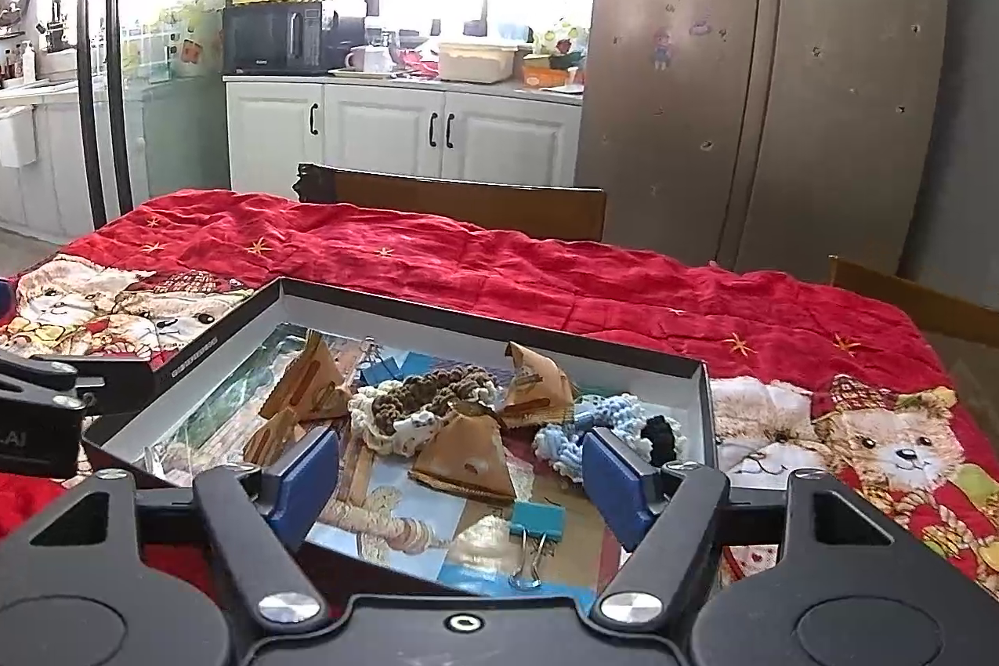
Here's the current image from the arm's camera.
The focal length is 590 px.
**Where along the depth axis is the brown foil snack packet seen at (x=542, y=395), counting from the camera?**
roughly 0.331 m

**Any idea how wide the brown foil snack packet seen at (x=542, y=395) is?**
roughly 0.037 m

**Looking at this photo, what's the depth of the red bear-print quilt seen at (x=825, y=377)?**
roughly 0.409 m

